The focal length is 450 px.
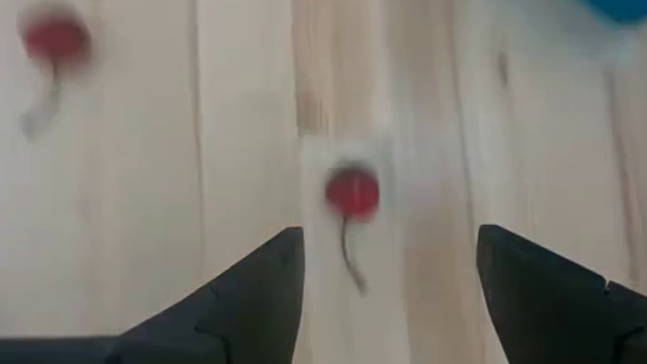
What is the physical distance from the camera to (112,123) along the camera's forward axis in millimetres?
202

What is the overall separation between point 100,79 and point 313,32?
9.9cm

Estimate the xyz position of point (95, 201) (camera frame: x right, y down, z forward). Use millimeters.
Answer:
(-98, 8, 199)

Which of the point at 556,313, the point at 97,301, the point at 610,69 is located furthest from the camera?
the point at 610,69

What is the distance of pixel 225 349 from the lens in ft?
0.189

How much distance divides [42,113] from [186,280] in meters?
0.097

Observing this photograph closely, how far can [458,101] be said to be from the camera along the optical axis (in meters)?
0.211

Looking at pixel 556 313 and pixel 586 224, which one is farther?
pixel 586 224

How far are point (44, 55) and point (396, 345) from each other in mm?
194

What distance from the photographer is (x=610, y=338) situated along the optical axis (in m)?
0.059

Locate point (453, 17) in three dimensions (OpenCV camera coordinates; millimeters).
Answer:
(64, -82, 215)

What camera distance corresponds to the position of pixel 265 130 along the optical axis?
0.205m

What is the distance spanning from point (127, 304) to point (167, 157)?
0.064m

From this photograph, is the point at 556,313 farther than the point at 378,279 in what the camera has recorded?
No

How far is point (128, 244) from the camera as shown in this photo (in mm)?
198

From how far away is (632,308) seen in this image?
6.2 centimetres

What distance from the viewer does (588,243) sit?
0.682 ft

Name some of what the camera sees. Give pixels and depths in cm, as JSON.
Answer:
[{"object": "cherry", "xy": [352, 192], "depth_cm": 18.9}]
